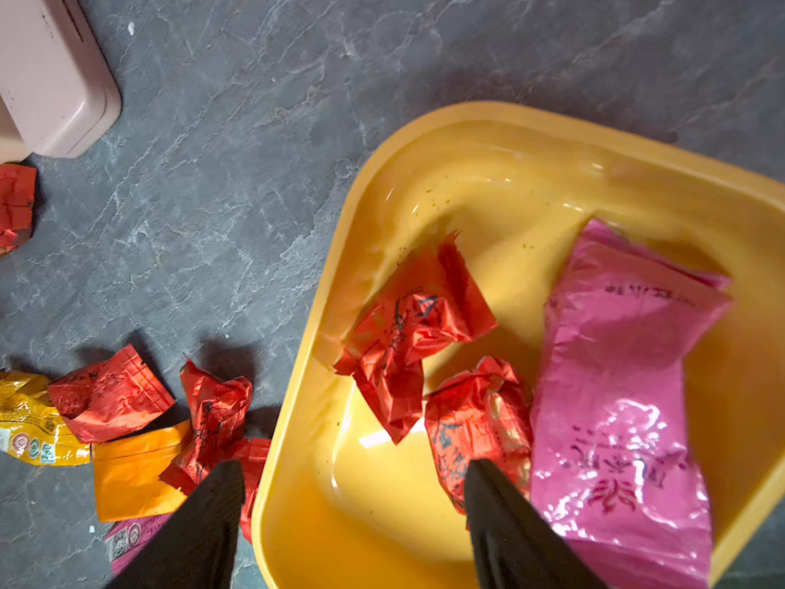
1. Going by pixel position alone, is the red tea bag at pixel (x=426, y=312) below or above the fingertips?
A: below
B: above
B
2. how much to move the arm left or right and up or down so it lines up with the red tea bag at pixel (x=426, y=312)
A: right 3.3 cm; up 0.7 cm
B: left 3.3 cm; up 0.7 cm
A
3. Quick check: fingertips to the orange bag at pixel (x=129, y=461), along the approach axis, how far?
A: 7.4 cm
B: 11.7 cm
B
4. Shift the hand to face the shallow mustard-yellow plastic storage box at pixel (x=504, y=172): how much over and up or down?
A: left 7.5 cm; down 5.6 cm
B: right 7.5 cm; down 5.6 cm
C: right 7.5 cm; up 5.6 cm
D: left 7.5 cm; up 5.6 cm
C
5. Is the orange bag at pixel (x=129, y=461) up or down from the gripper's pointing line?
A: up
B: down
B
